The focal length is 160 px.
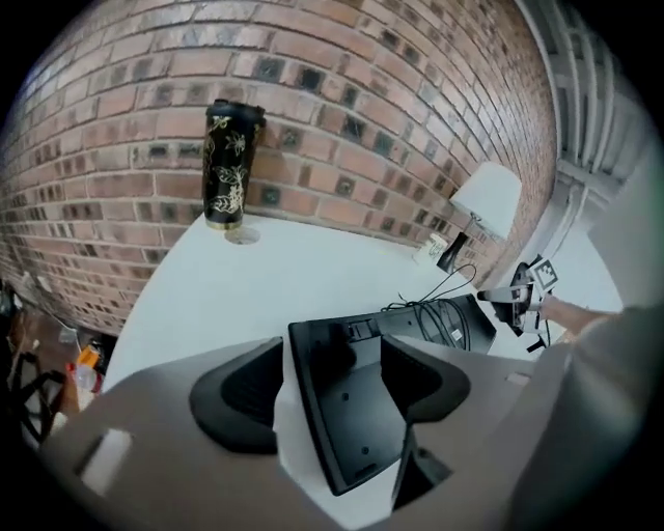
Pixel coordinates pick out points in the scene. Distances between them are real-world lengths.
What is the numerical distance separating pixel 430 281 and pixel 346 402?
13.88 inches

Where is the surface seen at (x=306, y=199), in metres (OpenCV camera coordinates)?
(-0.053, -0.138, 0.326)

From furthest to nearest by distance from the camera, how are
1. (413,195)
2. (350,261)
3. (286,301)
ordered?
(413,195) > (350,261) > (286,301)

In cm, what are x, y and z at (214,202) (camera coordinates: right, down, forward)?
(-17.8, -9.2, 19.8)

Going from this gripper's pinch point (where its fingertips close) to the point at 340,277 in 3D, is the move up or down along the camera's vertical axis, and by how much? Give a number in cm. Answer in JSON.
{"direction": "up", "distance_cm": 3.1}

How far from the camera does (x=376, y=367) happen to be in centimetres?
10.8

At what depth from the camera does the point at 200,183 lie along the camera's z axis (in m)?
0.230

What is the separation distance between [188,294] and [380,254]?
0.356 metres

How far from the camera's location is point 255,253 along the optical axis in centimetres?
21.5

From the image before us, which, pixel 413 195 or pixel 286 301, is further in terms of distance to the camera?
pixel 413 195

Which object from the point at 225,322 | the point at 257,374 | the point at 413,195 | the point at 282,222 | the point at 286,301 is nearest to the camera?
the point at 257,374

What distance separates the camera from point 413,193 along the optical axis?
393mm

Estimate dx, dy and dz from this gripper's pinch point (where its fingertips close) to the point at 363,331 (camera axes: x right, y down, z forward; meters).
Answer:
(0.020, 0.006, 0.019)

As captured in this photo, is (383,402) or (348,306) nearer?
(383,402)

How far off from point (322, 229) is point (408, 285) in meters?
0.224

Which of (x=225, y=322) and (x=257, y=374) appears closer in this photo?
(x=257, y=374)

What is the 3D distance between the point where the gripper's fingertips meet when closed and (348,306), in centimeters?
8.7

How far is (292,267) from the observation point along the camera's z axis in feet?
0.721

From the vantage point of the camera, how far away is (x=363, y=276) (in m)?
0.264

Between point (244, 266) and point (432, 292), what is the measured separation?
356 mm

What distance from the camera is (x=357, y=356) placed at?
111 millimetres

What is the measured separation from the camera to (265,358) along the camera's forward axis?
69mm

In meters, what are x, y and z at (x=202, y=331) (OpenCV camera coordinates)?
(-0.111, 0.059, 0.107)

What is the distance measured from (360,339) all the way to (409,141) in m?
0.428

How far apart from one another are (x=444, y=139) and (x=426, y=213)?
0.230 meters

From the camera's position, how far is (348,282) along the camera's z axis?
235mm

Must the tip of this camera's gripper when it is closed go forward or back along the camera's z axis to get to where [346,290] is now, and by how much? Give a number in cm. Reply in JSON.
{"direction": "forward", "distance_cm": 10.9}
